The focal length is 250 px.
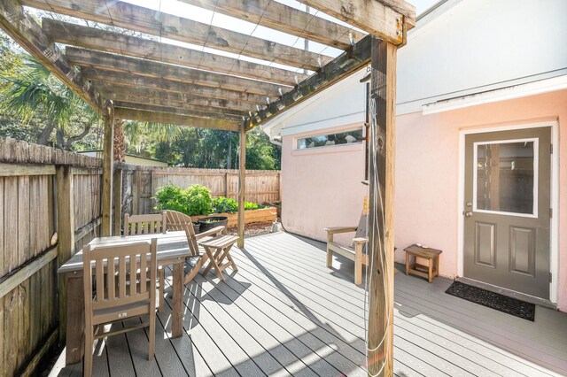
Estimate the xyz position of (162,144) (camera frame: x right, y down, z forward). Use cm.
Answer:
(-901, -327, 1877)

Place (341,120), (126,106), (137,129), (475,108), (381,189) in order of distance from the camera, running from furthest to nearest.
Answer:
(137,129) > (341,120) > (126,106) > (475,108) > (381,189)

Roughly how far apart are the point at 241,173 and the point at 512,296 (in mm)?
4529

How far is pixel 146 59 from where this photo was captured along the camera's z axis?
8.23ft

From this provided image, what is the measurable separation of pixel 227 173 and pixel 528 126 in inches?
311

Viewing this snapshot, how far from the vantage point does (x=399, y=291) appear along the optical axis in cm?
328

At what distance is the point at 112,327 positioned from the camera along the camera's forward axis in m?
2.42

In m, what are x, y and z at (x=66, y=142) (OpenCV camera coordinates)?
(-10.38, -2.23, 12.06)

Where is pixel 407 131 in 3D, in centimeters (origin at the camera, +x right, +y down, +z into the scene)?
(208, -95, 421)

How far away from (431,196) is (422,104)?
4.76ft

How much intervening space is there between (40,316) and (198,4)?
2.63 meters

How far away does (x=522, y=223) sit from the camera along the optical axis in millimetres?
3162

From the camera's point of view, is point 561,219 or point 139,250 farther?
point 561,219

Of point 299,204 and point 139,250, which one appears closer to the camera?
point 139,250

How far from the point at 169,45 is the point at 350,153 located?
12.1 ft

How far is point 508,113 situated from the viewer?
3195 mm

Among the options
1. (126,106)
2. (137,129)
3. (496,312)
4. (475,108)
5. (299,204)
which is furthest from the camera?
(137,129)

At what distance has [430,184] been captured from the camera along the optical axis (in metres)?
3.95

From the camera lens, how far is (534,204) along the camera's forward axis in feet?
10.1

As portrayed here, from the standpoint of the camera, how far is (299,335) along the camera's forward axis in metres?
2.33

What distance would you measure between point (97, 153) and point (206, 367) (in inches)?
168

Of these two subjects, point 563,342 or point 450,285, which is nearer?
point 563,342

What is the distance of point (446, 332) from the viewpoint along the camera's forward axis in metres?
2.42
